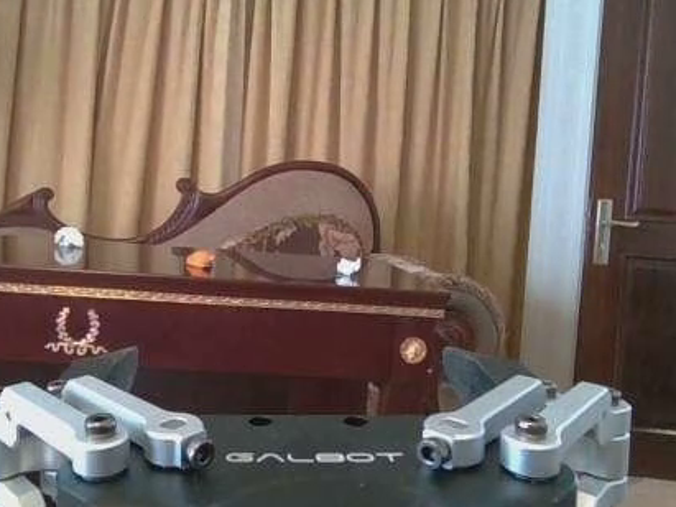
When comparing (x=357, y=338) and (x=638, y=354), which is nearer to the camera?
(x=357, y=338)

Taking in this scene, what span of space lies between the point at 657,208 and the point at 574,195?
291 millimetres

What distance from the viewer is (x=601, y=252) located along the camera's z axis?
247.9cm

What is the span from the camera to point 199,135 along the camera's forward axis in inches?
120.85

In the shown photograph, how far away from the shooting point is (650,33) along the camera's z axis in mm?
2411

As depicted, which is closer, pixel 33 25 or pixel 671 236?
pixel 671 236

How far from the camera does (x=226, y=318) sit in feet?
3.348

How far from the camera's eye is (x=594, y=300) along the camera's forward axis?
2.498m

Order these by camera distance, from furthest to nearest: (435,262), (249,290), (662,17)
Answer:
(435,262) > (662,17) > (249,290)

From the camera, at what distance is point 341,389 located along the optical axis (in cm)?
147.8

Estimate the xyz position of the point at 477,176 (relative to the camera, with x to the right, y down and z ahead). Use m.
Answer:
(0.706, -0.396, 3.383)

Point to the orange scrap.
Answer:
[199,257]

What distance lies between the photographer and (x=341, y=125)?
126.79 inches

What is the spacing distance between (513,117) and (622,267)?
3.885 feet

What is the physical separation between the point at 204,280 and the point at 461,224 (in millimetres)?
2436

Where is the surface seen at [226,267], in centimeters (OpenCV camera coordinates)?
(-20.1, 2.5, 114.0)

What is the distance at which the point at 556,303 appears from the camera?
273.2 cm

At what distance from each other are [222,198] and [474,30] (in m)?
1.615
